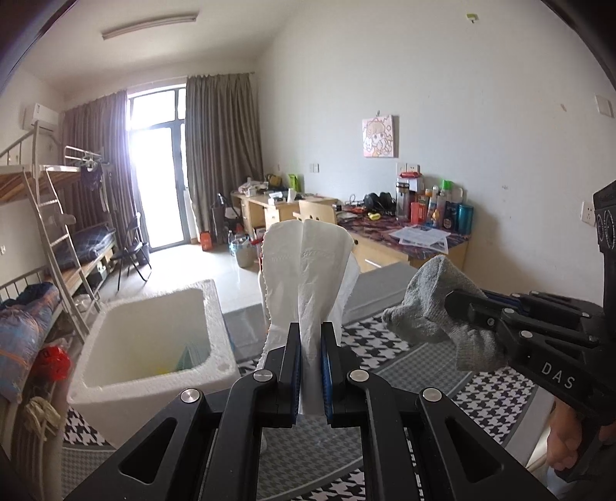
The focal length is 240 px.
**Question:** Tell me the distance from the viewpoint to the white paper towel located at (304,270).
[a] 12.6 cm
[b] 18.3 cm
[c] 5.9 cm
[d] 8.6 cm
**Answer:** [a]

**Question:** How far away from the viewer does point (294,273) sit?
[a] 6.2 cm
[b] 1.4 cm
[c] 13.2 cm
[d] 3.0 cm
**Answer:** [c]

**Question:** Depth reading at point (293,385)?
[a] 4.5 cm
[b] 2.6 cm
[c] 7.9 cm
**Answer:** [c]

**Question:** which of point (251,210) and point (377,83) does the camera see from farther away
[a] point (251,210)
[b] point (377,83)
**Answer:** [a]

